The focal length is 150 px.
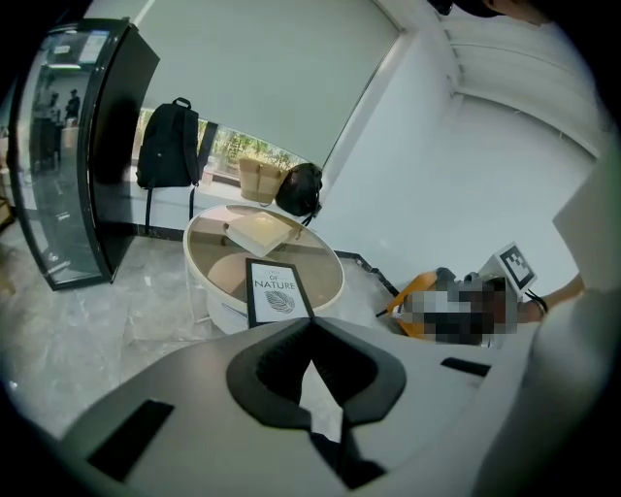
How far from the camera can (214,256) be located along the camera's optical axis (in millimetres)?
373

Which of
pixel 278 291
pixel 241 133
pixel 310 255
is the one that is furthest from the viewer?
pixel 241 133

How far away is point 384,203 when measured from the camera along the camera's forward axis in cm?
156.2

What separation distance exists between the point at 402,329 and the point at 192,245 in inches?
65.38

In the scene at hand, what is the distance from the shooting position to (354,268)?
1778 millimetres

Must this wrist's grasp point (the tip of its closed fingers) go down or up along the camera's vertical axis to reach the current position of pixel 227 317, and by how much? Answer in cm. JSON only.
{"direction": "down", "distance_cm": 23.3}

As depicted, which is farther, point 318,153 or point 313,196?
point 318,153

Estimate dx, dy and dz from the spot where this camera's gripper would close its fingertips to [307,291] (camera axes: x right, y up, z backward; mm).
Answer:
(-19, -80, -312)

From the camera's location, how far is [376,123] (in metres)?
0.940

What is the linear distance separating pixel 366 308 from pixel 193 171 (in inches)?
65.39

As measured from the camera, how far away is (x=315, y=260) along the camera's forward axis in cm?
60.5

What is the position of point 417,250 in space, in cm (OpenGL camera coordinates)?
(123.2, -4.9, -147.4)

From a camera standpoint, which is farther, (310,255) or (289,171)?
(289,171)

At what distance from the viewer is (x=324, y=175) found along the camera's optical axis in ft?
4.103

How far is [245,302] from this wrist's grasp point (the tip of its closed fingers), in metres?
0.255

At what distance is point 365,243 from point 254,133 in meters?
1.696

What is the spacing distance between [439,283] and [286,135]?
1.903m

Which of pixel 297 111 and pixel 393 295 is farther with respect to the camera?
pixel 393 295

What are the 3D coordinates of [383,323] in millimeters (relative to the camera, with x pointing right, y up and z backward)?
(650, -688, -1142)

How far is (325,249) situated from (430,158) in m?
1.867

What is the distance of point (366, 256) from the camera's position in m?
1.952

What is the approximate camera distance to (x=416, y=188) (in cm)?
148.7

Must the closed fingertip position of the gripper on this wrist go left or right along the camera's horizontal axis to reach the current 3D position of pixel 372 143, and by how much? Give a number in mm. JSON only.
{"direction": "right", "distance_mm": 512}

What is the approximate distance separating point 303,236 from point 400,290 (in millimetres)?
1517

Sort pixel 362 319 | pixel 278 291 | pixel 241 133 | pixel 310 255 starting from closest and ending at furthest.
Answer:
pixel 278 291 < pixel 310 255 < pixel 241 133 < pixel 362 319

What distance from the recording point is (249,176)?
0.879 meters

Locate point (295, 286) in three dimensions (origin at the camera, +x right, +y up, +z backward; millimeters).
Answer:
(-42, -110, -394)
